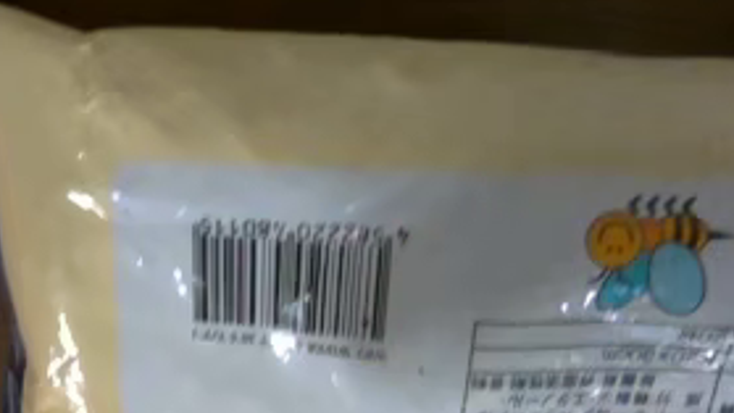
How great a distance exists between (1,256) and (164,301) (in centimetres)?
2.5

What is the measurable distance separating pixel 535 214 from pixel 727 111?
2.4cm

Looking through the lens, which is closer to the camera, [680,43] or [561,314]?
[561,314]

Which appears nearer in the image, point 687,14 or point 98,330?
point 98,330

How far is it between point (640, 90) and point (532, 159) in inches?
0.57

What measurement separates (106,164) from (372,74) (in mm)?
34

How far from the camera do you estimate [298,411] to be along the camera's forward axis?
0.382 ft

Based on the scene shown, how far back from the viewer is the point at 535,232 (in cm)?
11.0

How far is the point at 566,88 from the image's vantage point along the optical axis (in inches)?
4.28

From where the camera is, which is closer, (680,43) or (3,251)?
(3,251)

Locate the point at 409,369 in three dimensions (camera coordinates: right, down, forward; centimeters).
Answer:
(0.5, 2.2, 11.4)

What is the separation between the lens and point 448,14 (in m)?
0.13

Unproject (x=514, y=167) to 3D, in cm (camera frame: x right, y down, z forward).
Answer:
(1.7, -0.4, 10.8)

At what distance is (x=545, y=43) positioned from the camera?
0.13 m

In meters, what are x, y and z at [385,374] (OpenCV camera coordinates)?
(0.002, 0.022, 0.114)

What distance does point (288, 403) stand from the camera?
116mm

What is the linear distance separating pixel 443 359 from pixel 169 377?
37 mm

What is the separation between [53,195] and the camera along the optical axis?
107mm

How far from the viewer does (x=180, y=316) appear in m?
0.11

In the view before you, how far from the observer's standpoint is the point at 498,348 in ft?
0.37
